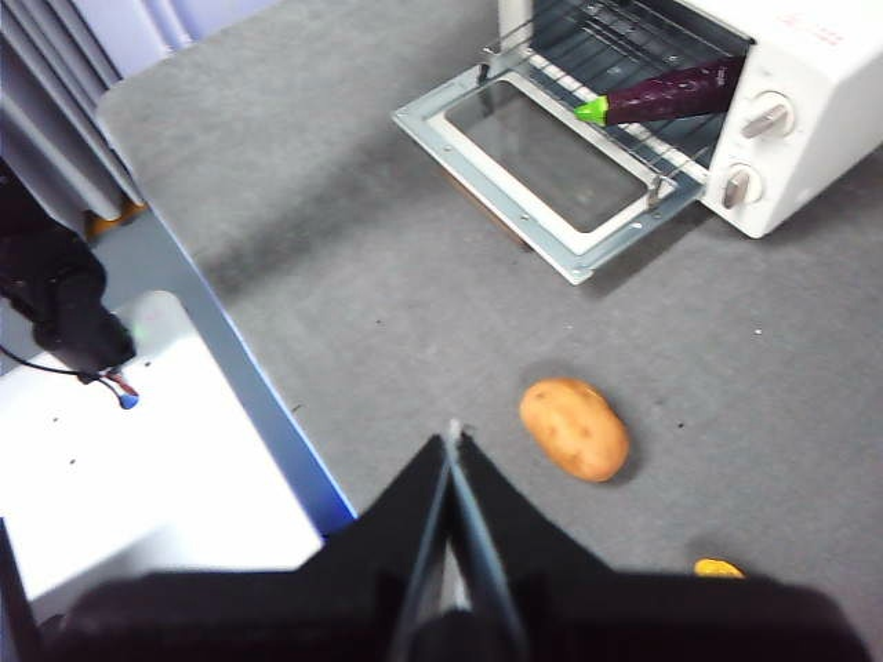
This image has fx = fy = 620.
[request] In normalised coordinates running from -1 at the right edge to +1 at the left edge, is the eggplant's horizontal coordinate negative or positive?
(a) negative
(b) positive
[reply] a
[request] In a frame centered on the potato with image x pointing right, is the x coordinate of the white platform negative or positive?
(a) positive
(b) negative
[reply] b
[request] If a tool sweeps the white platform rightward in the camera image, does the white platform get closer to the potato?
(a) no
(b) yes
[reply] b
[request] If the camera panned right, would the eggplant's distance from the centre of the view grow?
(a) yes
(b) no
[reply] b
